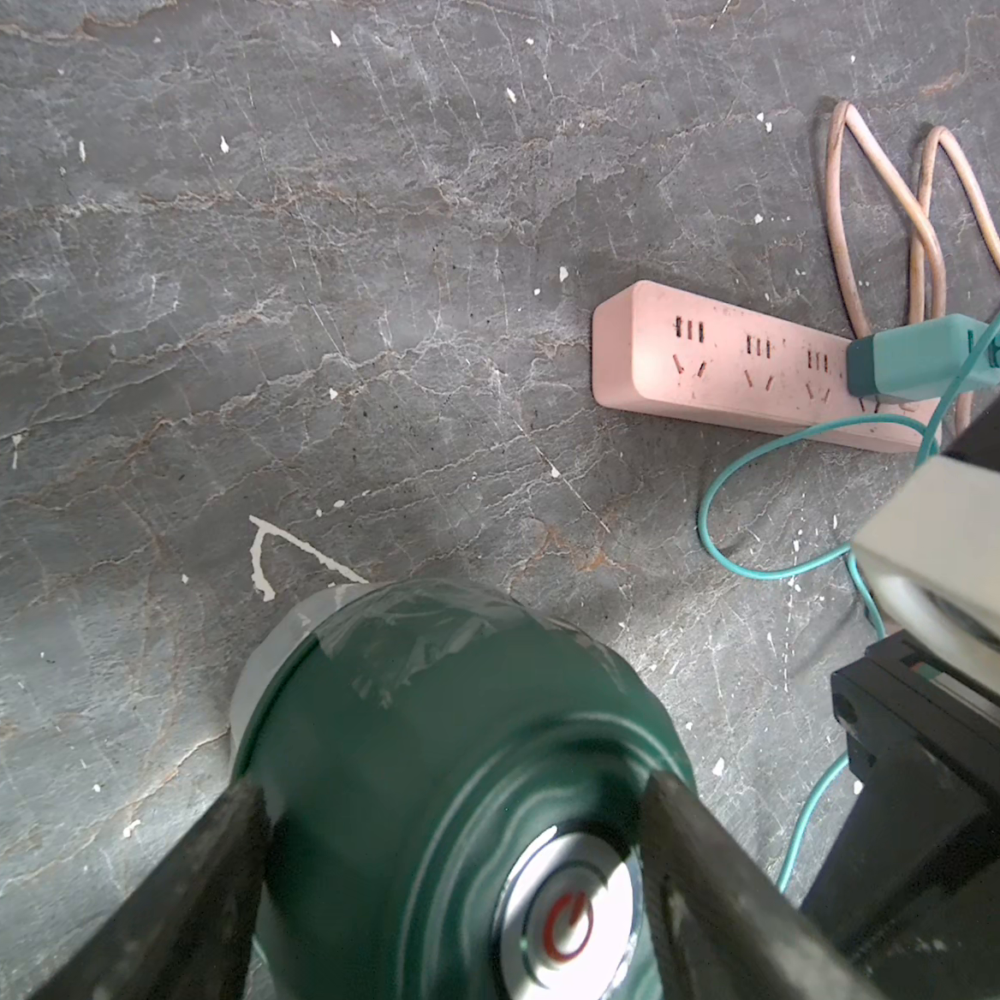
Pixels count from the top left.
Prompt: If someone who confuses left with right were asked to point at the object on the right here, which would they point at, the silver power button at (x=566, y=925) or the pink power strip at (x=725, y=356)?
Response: the silver power button

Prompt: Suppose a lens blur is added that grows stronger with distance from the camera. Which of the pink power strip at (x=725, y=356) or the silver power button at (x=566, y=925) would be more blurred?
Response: the pink power strip

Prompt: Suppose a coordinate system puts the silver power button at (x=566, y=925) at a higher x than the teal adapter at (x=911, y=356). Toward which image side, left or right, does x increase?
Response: left

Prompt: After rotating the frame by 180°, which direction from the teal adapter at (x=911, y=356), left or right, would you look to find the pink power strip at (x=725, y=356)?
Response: right

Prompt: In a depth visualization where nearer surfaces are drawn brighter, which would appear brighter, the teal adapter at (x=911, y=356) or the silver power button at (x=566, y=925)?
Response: the silver power button

